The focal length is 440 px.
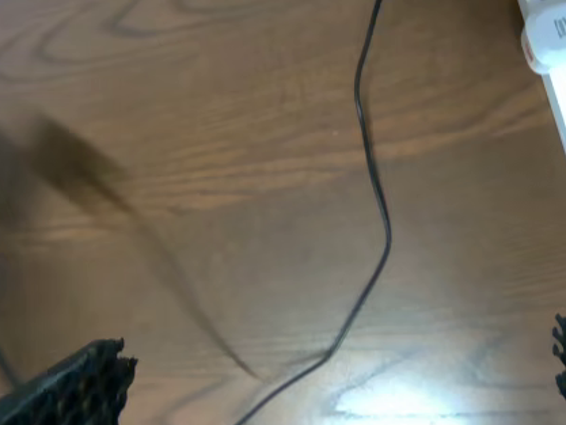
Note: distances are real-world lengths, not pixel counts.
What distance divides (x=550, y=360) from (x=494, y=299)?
0.070m

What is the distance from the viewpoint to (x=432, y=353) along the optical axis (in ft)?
1.343

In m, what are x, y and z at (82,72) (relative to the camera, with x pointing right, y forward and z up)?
(-0.246, 0.563, 0.173)

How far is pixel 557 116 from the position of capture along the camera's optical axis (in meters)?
0.375

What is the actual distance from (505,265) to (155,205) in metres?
0.378

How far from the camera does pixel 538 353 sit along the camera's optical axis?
37.8 centimetres

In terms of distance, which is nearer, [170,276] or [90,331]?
[170,276]

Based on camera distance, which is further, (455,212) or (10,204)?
(10,204)

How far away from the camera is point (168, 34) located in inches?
20.63

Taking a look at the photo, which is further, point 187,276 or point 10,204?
point 10,204

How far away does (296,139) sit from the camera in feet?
1.527

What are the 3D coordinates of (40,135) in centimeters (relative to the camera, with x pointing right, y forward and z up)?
(-30.4, 58.1, 9.8)

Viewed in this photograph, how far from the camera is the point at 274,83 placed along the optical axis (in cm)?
47.7

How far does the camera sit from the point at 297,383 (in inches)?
17.85

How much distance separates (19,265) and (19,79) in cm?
23.9

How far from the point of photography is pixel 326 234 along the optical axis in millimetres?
450

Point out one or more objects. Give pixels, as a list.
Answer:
- cable (386, 224)

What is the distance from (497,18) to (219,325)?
0.422m
